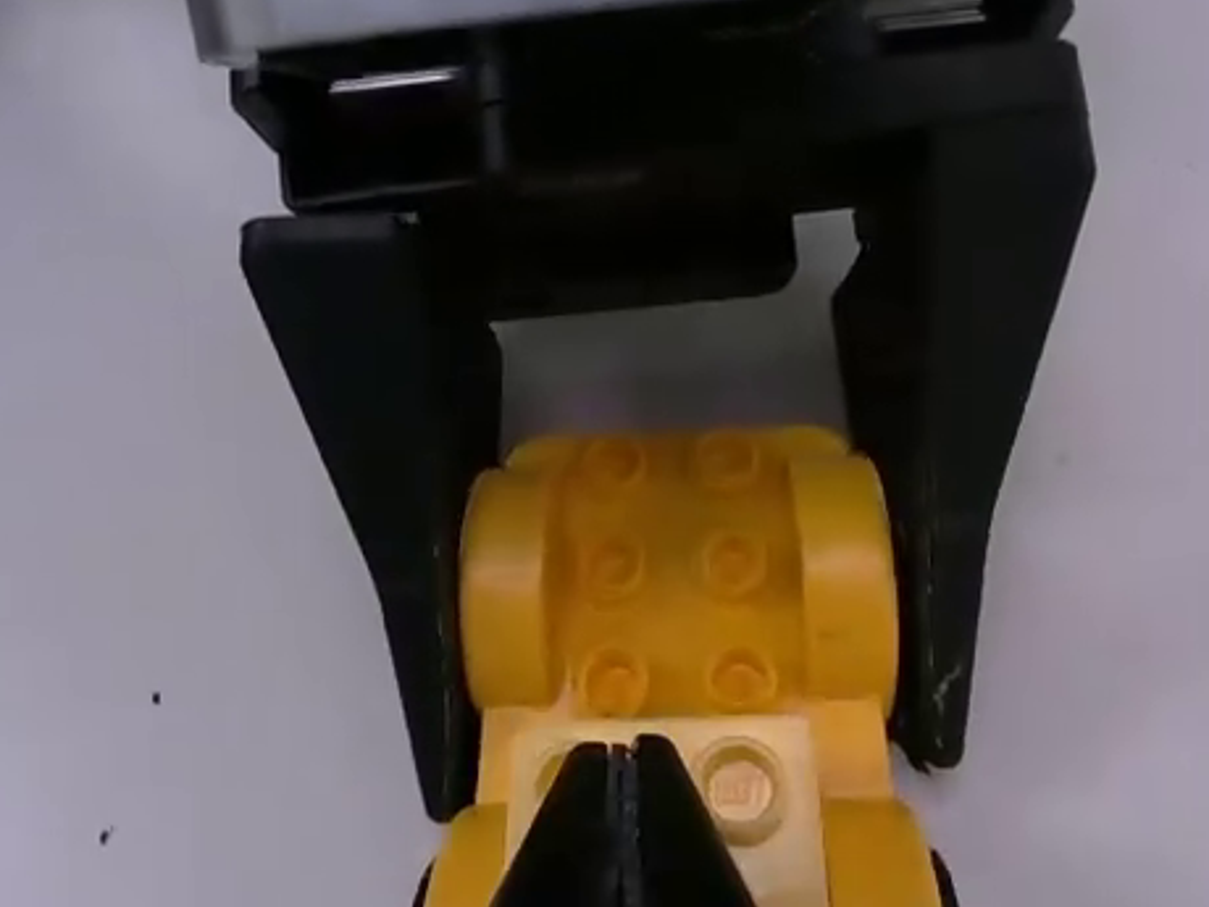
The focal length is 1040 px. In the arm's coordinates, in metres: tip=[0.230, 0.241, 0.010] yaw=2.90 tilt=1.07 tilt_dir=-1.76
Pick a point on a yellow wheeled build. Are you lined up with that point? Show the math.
Yellow wheeled build: pixel (676, 605)
Spot straight below the gripper: (663, 898)
Error right in the image ≈ 0.005 m
Error up in the image ≈ 0.027 m
Image right, in the arm's axes = (cos(yaw), sin(yaw)) = (cos(2.90), sin(2.90)) = (-0.971, 0.239)
Image up, in the arm's axes = (-sin(yaw), cos(yaw)) = (-0.239, -0.971)
Move = error right · image right + error up · image up = 0.005 · (-0.971, 0.239) + 0.027 · (-0.239, -0.971) = (-0.011, -0.025) m
Target = tip + move = (0.230, 0.241) + (-0.011, -0.025) = (0.219, 0.216) m
Distance to move = √((-0.011)² + (-0.025)²) = 0.027 m
Lined up (within 0.02 m)? 0.027 ≥ 0.02, so no
